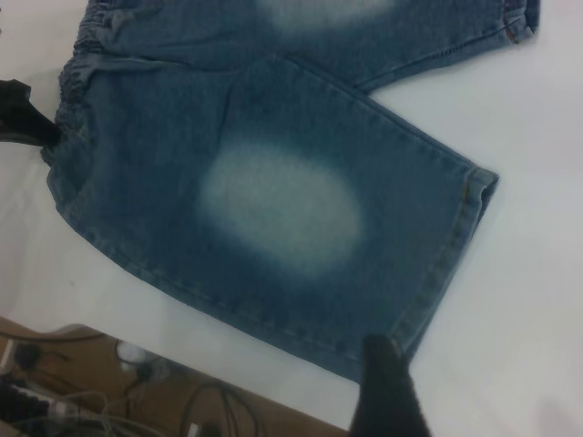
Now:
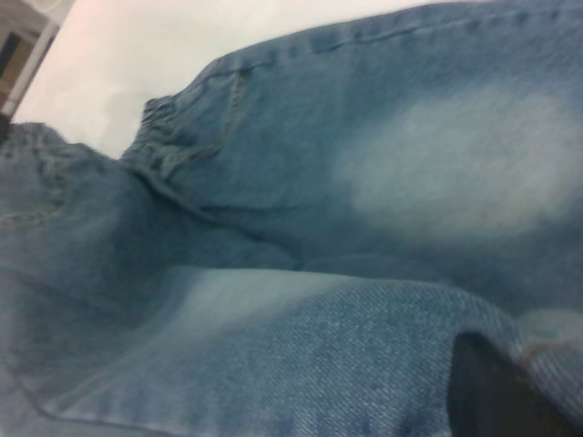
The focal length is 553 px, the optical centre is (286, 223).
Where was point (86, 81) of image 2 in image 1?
out of view
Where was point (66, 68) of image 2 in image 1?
out of view
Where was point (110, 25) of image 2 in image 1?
out of view
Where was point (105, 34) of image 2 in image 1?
out of view
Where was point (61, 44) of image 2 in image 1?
out of view
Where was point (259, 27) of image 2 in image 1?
out of view
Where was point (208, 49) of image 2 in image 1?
out of view
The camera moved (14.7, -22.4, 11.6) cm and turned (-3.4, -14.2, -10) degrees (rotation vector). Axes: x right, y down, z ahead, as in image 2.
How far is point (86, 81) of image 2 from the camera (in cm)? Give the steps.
Same point in image 1: out of view, so can't triangulate
Depth ≈ 67.0 cm
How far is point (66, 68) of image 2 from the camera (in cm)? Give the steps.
Same point in image 1: out of view, so can't triangulate
Depth ≈ 70.7 cm
